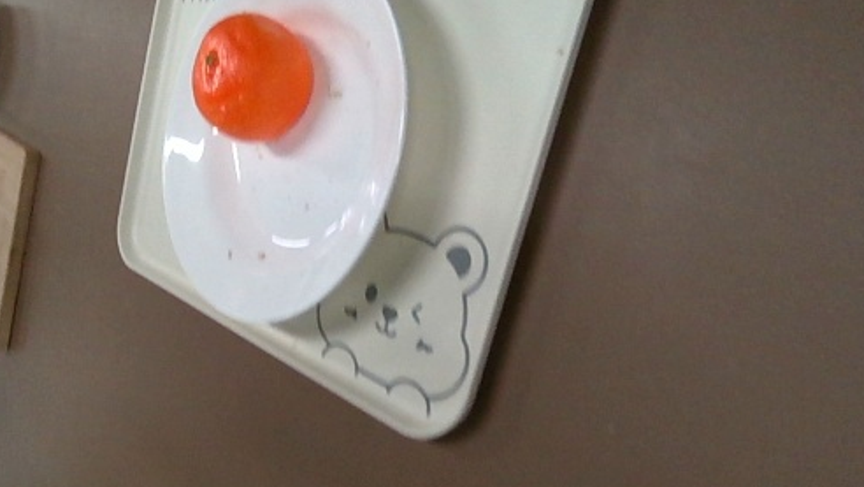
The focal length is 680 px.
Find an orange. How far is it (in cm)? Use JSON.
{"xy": [253, 74], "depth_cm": 38.9}
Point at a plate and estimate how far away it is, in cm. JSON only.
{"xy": [306, 213], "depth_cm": 43.1}
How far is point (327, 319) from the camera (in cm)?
41.6
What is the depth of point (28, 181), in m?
0.735
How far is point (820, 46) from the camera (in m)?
0.245
